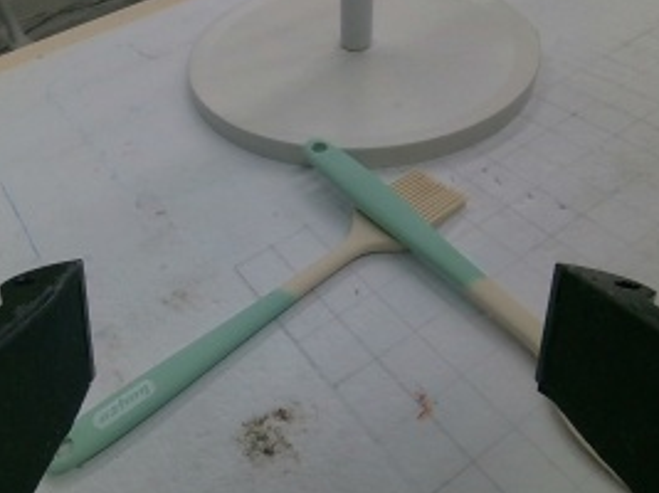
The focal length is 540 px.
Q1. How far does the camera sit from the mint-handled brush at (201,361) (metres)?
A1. 0.196

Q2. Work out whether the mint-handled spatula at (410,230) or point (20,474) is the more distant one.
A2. mint-handled spatula at (410,230)

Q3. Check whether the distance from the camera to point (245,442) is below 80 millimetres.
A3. no

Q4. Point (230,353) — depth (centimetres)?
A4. 20.3

